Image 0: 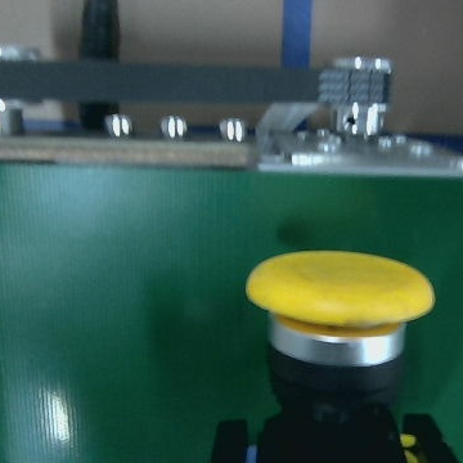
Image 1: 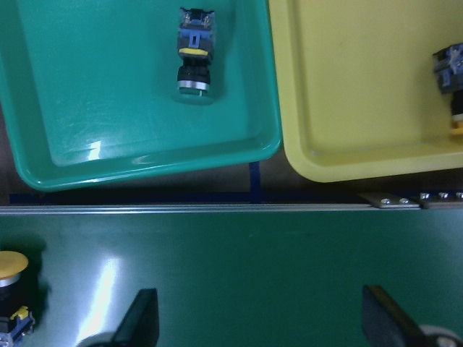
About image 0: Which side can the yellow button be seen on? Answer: right
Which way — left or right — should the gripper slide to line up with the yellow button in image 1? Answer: left
